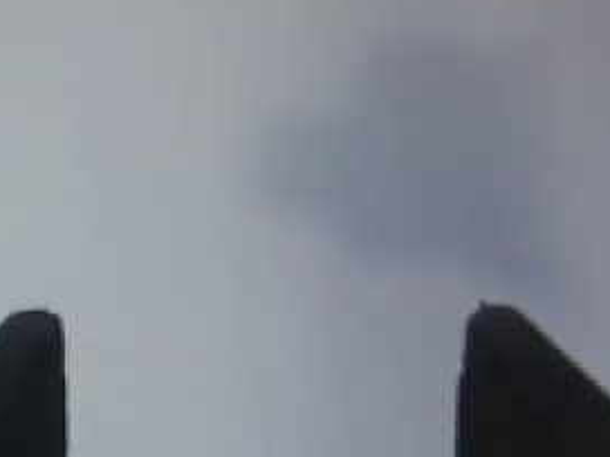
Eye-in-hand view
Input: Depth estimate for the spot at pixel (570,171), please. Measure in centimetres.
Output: 32.9 cm
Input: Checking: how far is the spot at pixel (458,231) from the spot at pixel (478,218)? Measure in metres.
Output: 0.007 m
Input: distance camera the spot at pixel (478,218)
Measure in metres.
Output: 0.323 m
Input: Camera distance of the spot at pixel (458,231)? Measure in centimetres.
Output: 32.2 cm
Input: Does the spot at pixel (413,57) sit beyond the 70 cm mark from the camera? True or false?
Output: False
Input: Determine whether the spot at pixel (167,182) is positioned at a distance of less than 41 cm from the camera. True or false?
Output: True
